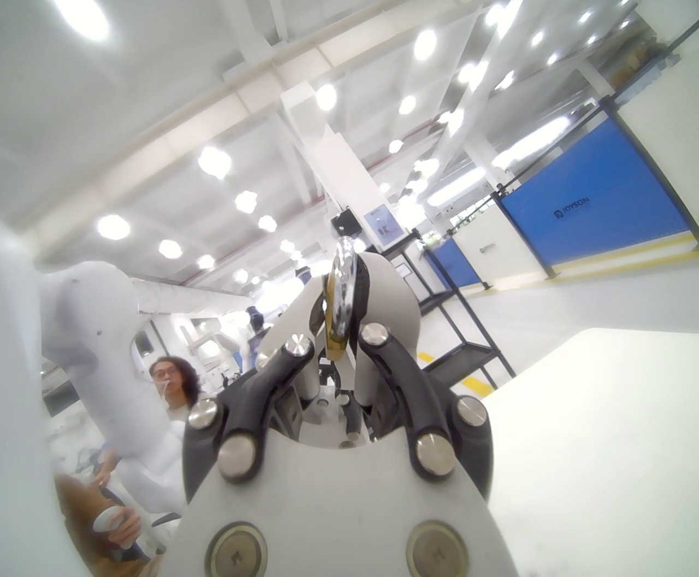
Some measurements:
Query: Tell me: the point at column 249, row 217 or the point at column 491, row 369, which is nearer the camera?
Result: The point at column 491, row 369.
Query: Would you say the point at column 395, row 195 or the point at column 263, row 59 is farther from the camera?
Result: The point at column 395, row 195.
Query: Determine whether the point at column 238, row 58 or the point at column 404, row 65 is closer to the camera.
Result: The point at column 238, row 58.
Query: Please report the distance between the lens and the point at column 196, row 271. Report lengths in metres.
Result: 5.58m.
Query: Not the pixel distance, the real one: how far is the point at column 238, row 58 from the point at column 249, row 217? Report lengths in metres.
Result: 2.66m.
